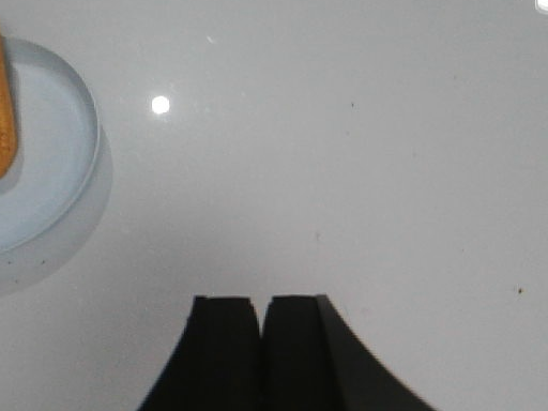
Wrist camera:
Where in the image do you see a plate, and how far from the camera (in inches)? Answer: 43,170, 15.7 inches
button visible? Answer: No
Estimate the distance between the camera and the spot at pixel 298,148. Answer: About 16.6 inches
